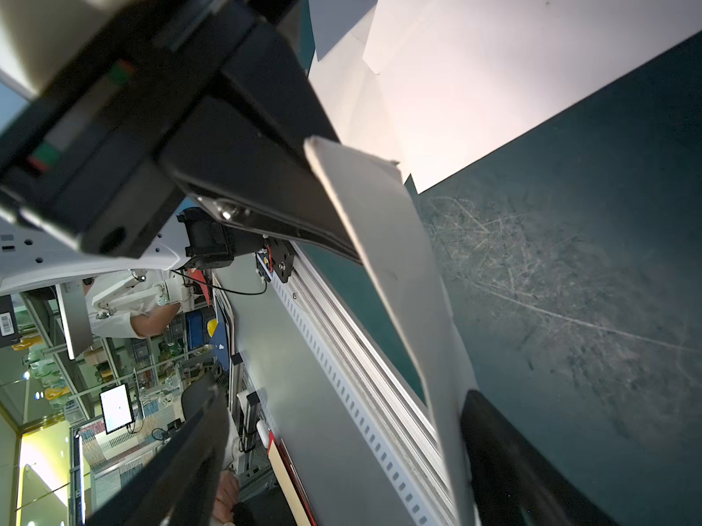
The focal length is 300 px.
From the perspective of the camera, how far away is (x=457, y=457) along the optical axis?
7.3 centimetres

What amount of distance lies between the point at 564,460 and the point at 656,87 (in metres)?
0.211

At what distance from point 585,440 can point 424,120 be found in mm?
230

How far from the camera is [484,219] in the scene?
8.41 inches

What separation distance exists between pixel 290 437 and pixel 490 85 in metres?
0.673

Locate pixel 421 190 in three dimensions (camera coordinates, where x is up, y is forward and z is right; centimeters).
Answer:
(5.8, 24.9, 5.9)

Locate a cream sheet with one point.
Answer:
(400, 282)

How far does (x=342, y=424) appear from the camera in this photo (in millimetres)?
440

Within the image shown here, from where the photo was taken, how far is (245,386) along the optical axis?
874mm

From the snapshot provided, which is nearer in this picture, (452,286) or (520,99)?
(520,99)

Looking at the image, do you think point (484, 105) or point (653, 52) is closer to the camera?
point (653, 52)

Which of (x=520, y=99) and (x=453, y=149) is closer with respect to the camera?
(x=520, y=99)

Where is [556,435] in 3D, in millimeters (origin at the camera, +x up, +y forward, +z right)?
(-107, 211, 137)

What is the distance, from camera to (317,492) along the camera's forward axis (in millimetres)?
577

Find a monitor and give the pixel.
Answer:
(116, 408)

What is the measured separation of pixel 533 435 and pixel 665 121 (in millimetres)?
194

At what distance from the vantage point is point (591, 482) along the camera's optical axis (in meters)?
0.201

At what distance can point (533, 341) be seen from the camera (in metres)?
0.208

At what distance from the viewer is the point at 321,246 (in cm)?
11.2
